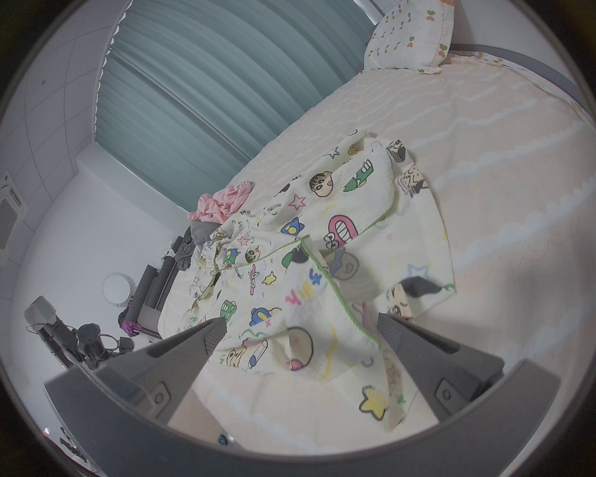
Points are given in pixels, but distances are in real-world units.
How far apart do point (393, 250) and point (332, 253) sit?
0.06m

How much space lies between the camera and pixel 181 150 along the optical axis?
4.958 feet

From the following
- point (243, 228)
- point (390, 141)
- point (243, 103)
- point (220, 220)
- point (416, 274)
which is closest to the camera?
point (416, 274)

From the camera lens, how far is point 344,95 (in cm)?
53.5

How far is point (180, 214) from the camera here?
7.517ft

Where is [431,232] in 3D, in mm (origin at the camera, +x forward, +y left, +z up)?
(109, -111, 5)

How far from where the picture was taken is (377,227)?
0.14 meters

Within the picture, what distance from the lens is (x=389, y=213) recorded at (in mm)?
141

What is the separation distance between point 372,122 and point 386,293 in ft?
1.07

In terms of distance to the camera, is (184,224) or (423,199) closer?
(423,199)

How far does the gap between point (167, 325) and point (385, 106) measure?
3.607ft

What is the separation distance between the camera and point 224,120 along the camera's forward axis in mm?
1272

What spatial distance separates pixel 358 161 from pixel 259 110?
1.52 m

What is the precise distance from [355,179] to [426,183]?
0.263ft

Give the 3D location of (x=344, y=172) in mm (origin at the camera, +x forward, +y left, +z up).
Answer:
(203, -64, 90)

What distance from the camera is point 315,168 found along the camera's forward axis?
21.9cm

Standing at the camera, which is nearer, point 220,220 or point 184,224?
point 220,220

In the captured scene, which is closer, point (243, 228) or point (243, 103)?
point (243, 228)

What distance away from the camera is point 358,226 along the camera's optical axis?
6.01 inches

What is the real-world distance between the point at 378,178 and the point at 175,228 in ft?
9.52

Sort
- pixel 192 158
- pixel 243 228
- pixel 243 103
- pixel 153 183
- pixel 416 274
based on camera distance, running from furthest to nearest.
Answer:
1. pixel 153 183
2. pixel 192 158
3. pixel 243 103
4. pixel 243 228
5. pixel 416 274

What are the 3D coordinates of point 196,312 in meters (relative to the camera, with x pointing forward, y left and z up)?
(0.327, 0.246, -0.180)

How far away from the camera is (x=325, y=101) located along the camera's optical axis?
2.514ft
